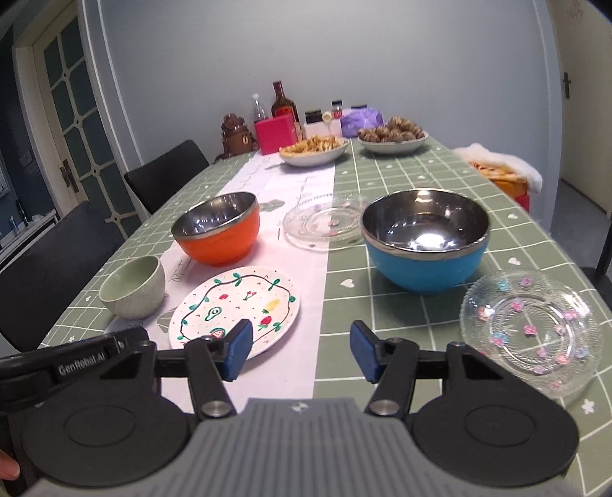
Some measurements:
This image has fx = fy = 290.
Query: Please say whether the orange steel-lined bowl @ (218, 229) is too wide for gripper fingers that open to 5 centimeters.
Result: Yep
Query: Does sliding the white cloth @ (510, 162) across to the painted plate @ (237, 302) bring it closer to the camera or take it farther from the camera?
Result: Closer
Query: Which way must the painted plate @ (237, 302) move to reach the white cloth @ (510, 162), left or right?
Result: Right
Query: Is the white cloth @ (510, 162) sitting left or right of the pink box @ (275, 134) in the photo?
Result: Right
